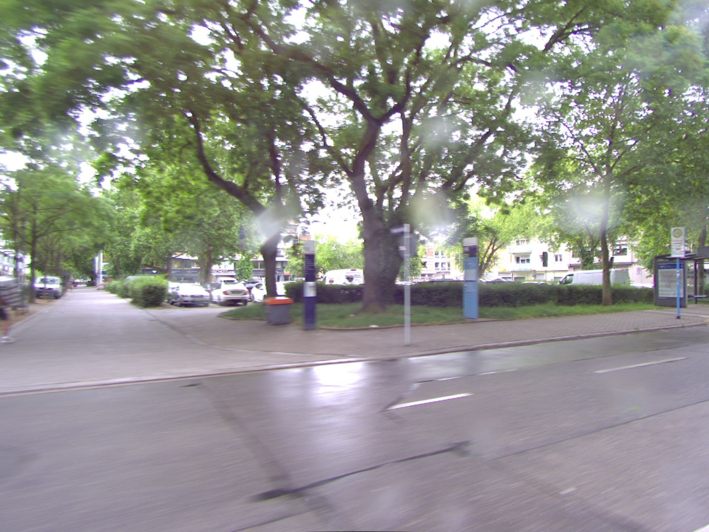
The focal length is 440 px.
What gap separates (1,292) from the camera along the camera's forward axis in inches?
413

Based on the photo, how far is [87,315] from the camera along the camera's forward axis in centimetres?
1850

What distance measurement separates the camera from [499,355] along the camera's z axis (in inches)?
336

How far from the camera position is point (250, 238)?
142 ft

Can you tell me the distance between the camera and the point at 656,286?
23161mm

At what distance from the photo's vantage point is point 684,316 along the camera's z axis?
16049 mm

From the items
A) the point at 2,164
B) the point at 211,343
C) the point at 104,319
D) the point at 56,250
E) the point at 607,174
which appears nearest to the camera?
the point at 211,343

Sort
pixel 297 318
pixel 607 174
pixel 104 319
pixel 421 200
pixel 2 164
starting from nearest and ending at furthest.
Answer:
1. pixel 297 318
2. pixel 104 319
3. pixel 421 200
4. pixel 607 174
5. pixel 2 164

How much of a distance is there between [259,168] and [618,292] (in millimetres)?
21085

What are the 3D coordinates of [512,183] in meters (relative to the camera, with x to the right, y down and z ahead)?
(11.02, -5.51, 30.17)

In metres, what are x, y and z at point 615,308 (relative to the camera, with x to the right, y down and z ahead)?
(11.29, 1.78, 18.68)

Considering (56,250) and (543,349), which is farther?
(56,250)

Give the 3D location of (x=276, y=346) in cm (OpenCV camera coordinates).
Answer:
(-175, 174, 983)

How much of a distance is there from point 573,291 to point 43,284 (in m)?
40.5

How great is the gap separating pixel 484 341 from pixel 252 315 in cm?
889

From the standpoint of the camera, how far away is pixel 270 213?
72.6ft

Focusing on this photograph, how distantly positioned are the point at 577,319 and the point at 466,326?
14.9 feet

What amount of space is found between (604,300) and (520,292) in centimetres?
555

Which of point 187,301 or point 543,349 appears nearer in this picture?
point 543,349

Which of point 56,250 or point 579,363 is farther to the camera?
point 56,250

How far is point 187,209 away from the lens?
26462mm

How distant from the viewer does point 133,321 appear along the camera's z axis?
1601cm

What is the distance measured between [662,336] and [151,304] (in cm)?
2359
